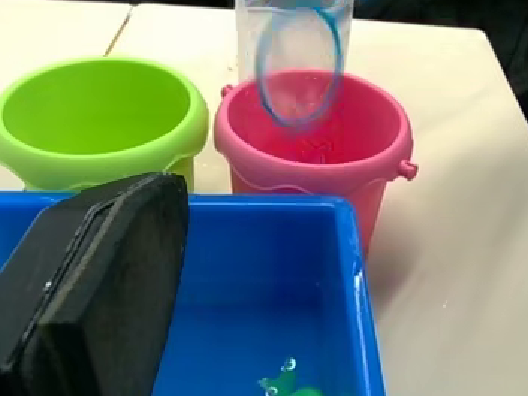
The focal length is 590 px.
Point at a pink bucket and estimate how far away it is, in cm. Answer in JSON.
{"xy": [325, 148], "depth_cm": 38.1}
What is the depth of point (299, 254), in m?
0.313
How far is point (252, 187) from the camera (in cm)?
32.2
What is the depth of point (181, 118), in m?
0.351
